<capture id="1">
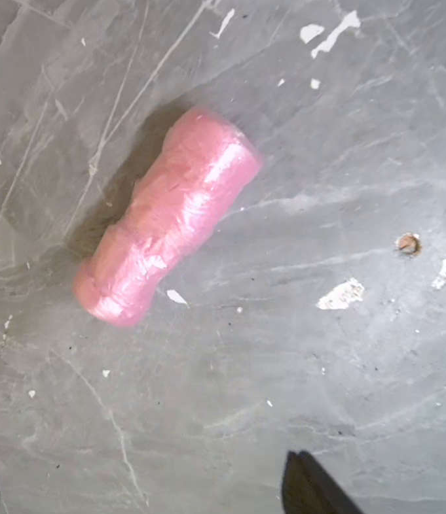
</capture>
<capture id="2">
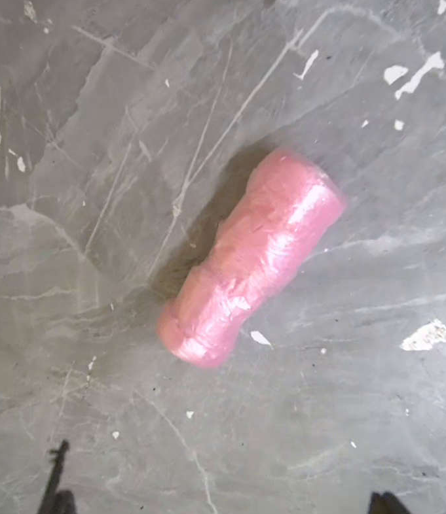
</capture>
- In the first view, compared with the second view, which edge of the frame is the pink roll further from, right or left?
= right
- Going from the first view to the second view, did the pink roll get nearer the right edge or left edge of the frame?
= right edge
